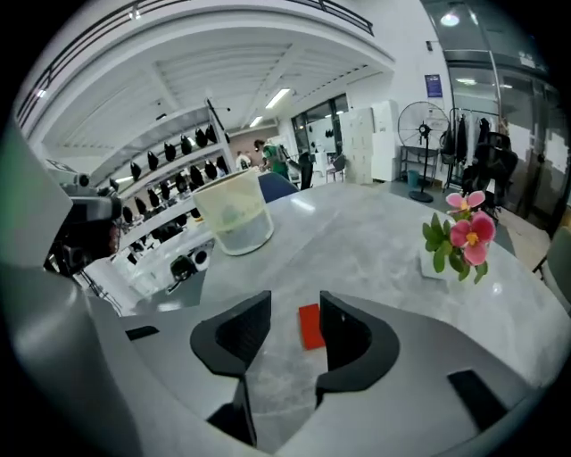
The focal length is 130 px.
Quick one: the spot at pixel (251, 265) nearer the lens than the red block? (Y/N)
N

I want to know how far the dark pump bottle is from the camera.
I don't see a dark pump bottle.

